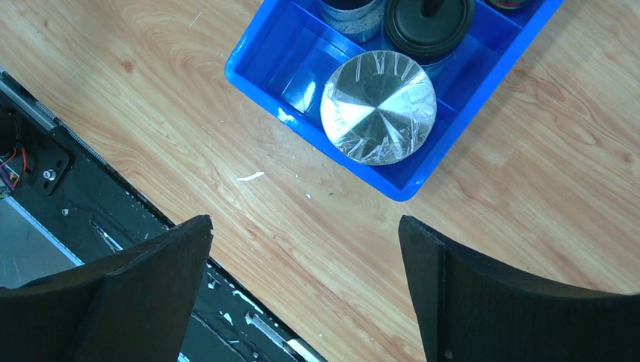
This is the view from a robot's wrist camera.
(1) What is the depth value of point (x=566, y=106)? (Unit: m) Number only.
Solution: 0.315
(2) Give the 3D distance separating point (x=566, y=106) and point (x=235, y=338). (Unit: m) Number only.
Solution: 0.445
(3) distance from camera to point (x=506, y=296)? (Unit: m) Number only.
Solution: 0.065
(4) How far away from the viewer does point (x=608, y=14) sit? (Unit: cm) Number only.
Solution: 30.4
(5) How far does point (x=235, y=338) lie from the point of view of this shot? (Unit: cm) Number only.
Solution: 39.8
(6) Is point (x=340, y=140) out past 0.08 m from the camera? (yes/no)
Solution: yes
